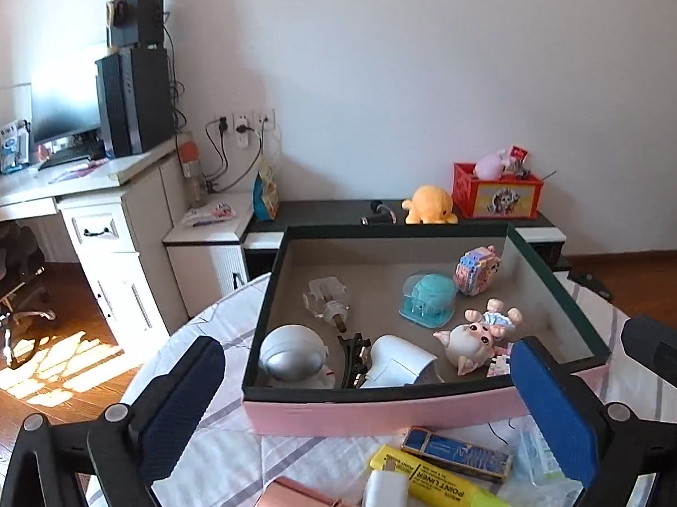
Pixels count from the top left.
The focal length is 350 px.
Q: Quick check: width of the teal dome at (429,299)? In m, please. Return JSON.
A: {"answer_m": 0.051}
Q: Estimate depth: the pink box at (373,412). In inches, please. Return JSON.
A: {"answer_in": 8.3}
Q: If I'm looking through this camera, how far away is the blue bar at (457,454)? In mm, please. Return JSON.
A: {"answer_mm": 199}
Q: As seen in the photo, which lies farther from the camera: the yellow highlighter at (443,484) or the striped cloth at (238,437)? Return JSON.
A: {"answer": "striped cloth"}
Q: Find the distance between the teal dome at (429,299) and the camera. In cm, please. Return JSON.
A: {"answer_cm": 32.4}
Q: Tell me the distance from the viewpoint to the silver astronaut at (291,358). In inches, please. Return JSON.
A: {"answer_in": 8.8}
